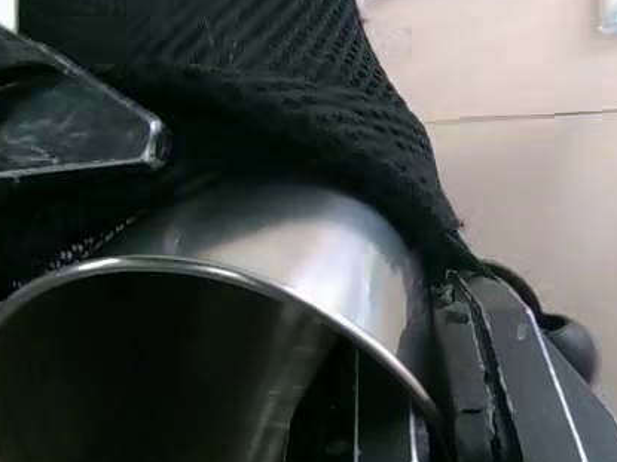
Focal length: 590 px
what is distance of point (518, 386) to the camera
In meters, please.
0.061 m.

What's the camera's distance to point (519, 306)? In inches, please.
2.9 in.

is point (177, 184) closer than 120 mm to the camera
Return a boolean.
True

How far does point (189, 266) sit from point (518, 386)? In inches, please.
1.5 in.

